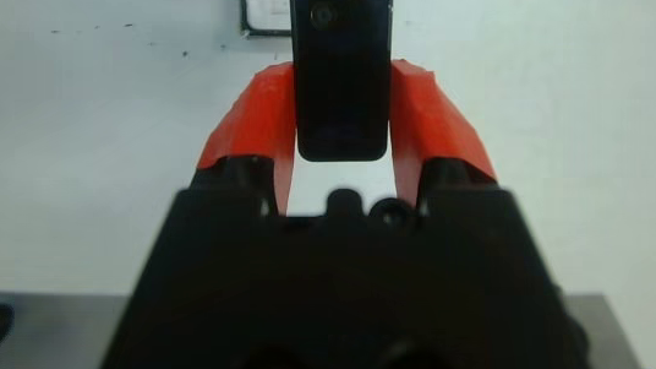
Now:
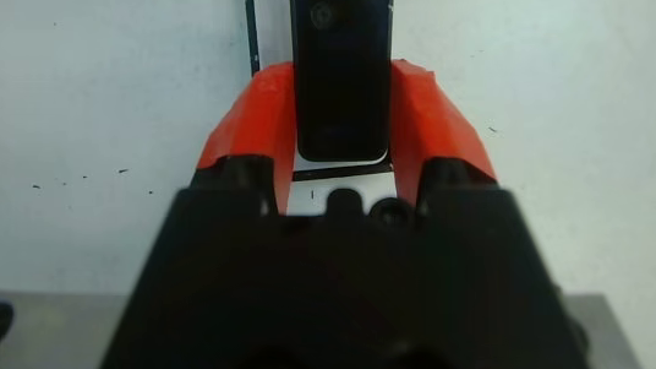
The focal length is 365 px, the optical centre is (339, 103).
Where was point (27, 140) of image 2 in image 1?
out of view
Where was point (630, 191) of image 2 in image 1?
[502, 76]
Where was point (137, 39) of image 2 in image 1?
out of view
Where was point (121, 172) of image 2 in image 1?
[128, 26]
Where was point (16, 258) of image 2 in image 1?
[38, 86]
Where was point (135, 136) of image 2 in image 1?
out of view
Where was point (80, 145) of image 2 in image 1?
[93, 1]
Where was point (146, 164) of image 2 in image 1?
[148, 22]
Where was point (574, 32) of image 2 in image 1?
out of view
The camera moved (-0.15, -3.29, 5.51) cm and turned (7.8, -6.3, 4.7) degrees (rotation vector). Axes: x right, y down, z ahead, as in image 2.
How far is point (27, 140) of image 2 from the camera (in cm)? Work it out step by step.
Same point in image 1: out of view, so can't triangulate
Depth ≈ 14.8 cm
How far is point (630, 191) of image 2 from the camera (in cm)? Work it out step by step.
Same point in image 1: (502, 76)
Lens distortion: small
Without the rotation = (502, 76) rotated by (-7.8, 6.3, -4.7) degrees = (551, 110)
Shift in y = 110 - 191 = -81 px
Pixels from centre = 110 - 103 = 7 px
Depth = (focal length · move down - pixels from centre · move ahead) / shift = (365 · (-3.29) - 7 · 5.51) / (-81) = (-1200.85 - 38.57) / (-81) = -1239.42 / (-81) = 15.3 cm
